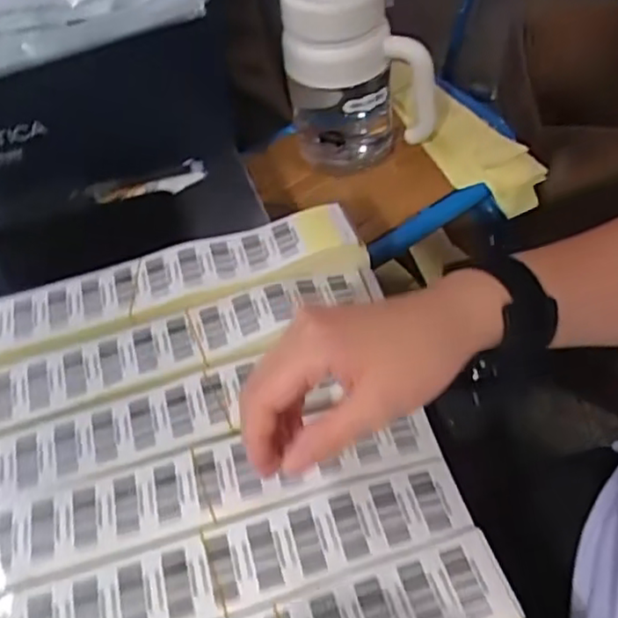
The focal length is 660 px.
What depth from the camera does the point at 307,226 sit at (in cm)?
51.4

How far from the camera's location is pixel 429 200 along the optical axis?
63.8cm

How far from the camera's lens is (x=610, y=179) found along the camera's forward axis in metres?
0.85

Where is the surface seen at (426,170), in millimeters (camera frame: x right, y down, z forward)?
(116, -136, 640)

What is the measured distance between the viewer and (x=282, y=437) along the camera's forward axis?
1.238ft

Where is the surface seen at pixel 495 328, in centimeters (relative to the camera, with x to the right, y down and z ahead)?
(10.0, 1.0, 35.4)

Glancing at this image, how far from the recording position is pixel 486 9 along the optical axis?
1.36m

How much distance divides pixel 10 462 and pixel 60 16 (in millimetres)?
424

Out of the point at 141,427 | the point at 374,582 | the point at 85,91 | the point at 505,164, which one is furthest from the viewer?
the point at 505,164

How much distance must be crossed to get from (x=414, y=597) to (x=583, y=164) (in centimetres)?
67.9

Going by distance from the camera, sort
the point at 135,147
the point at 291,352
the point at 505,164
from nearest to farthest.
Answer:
the point at 291,352
the point at 135,147
the point at 505,164

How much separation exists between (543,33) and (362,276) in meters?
0.85

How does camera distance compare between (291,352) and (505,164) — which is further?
(505,164)

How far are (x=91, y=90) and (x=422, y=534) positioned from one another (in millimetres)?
405

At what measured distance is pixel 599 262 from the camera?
392mm

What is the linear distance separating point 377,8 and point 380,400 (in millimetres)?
366

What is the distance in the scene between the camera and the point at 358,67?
0.56 metres

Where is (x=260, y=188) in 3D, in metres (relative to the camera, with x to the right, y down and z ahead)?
(-0.048, -0.119, 0.649)

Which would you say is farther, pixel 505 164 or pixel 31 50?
pixel 505 164

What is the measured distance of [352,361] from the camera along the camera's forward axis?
33.3 centimetres

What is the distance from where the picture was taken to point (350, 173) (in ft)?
2.24

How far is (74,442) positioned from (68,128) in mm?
256
